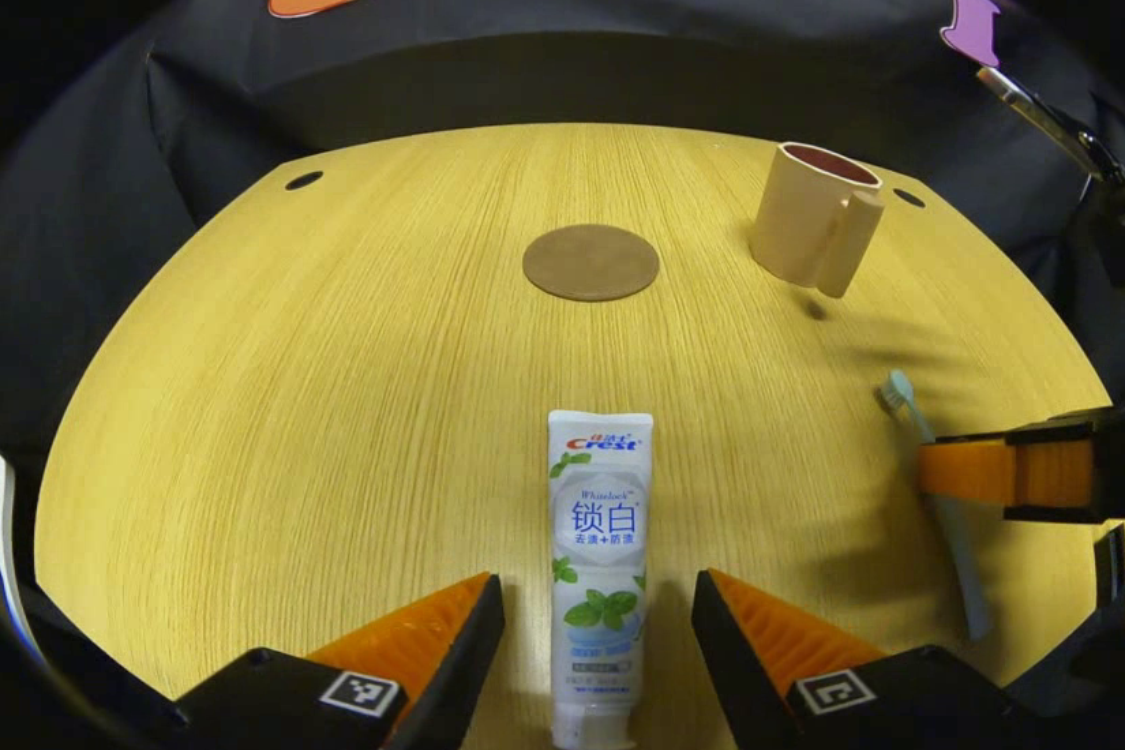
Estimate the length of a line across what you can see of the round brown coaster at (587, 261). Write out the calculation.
Physical size ≈ 8.2 cm
Edges: (522, 262), (659, 262)
Size in pixels = 659 - 522 = 137 px
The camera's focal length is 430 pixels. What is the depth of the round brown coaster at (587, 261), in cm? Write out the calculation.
Depth = focal length * physical size / size in pixels = 430 * 8.2 / 137 = 25.7 cm
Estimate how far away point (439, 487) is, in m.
0.161
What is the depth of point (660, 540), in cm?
15.6
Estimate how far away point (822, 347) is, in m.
0.221
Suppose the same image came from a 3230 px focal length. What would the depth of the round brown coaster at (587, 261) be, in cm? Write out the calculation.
Depth = focal length * physical size / size in pixels = 3230 * 8.2 / 137 = 193.3 cm
